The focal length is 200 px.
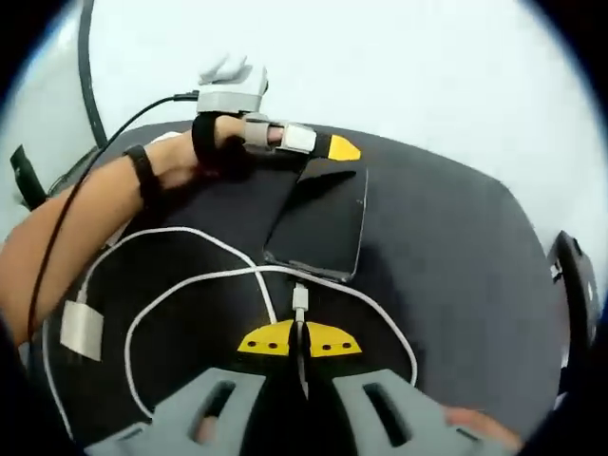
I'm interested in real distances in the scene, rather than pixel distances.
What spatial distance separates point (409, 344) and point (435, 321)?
32 mm

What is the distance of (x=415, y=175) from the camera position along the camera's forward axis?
0.255 meters

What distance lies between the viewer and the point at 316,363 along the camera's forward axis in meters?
0.065

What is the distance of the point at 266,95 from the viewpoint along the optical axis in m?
0.337

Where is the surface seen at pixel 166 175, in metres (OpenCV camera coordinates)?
(-0.136, -0.051, 0.163)

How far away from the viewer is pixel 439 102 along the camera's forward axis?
252 mm

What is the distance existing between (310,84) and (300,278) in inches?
13.43

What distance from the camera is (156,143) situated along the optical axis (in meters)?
0.149

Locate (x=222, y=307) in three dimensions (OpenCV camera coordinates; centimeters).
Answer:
(-5.8, 5.9, 12.8)

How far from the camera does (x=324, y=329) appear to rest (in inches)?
3.70

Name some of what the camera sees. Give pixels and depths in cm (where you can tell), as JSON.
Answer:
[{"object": "forearm", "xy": [75, 228]}, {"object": "black table", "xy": [457, 256], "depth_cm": 16.2}, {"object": "white cable plug", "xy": [299, 302]}, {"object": "black phone", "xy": [318, 220], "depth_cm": 17.9}, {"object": "white charger", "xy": [82, 329]}]

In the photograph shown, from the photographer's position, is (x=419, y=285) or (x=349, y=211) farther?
(x=349, y=211)

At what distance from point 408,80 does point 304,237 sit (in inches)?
13.08

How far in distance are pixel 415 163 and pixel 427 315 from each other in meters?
0.245

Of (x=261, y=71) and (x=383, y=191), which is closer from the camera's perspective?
(x=261, y=71)

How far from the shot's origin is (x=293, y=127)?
18.0 centimetres

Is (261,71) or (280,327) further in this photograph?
(261,71)

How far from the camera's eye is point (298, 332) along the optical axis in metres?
0.104
